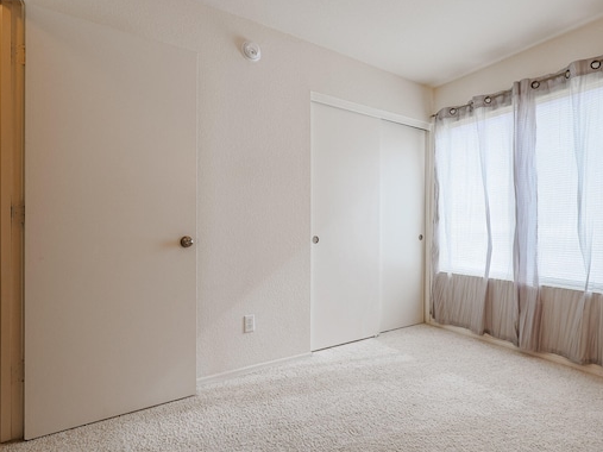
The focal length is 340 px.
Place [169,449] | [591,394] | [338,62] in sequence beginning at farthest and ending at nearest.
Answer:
[338,62], [591,394], [169,449]

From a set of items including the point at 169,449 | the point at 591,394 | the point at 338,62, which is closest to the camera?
the point at 169,449

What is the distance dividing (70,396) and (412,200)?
3.10 metres

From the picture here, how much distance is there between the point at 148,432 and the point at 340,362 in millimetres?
1356

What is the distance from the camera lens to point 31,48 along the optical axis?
69.1 inches

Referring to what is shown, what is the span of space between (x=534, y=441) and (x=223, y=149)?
94.9 inches

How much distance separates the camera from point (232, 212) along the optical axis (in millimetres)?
2394

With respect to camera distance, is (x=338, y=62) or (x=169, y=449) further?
(x=338, y=62)

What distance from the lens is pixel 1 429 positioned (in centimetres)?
174

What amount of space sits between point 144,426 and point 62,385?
1.47ft

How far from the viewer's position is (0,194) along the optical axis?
5.71 feet

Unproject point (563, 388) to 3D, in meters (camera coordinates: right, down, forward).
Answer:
(1.70, 1.05, 2.05)

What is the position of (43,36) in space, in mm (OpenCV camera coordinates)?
(-1235, -915, 1770)

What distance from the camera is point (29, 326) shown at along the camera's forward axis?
1.74 m

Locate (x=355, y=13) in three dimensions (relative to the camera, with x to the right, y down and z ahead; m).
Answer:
(0.38, -1.45, 2.33)

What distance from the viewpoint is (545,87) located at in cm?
248

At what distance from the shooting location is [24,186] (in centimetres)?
176

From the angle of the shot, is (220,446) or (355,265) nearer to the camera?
(220,446)

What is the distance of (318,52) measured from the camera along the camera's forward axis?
2.77 metres

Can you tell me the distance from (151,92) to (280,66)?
1002 mm

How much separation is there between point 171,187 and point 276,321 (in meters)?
1.21

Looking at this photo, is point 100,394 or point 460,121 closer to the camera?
point 100,394

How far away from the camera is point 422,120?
3466 millimetres
